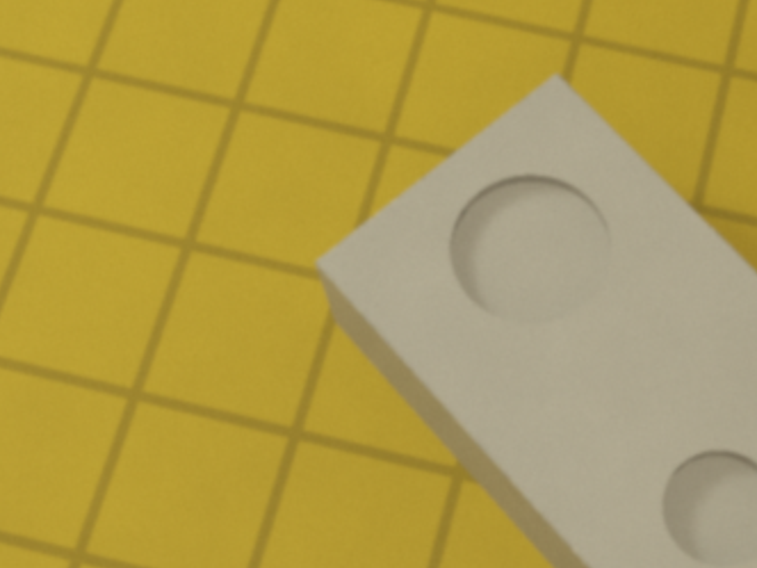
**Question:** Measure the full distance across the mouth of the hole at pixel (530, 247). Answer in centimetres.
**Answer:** 3.4

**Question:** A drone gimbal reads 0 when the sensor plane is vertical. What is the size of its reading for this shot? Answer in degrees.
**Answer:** 68

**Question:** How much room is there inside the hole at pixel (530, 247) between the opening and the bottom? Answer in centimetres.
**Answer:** 0.4

